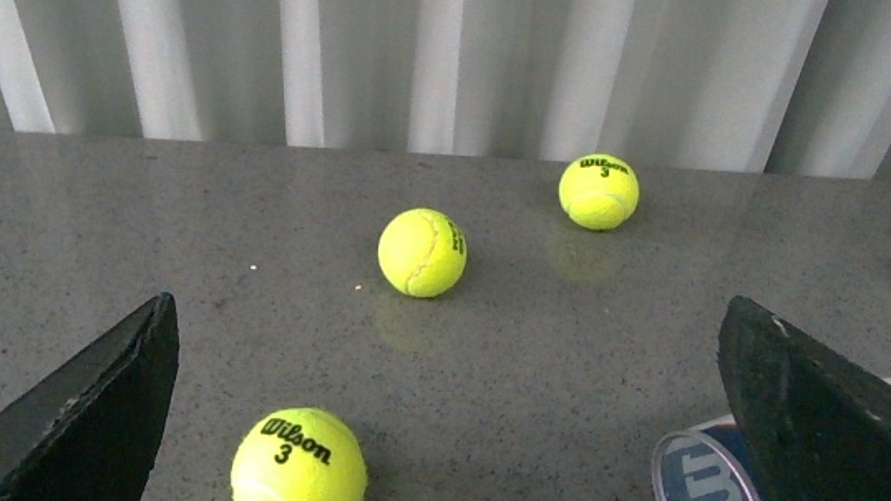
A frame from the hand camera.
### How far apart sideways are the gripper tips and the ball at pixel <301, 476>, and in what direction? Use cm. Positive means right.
-4.7

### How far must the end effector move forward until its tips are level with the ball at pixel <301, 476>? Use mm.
122

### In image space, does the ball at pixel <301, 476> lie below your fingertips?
yes

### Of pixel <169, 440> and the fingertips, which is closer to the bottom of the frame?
pixel <169, 440>

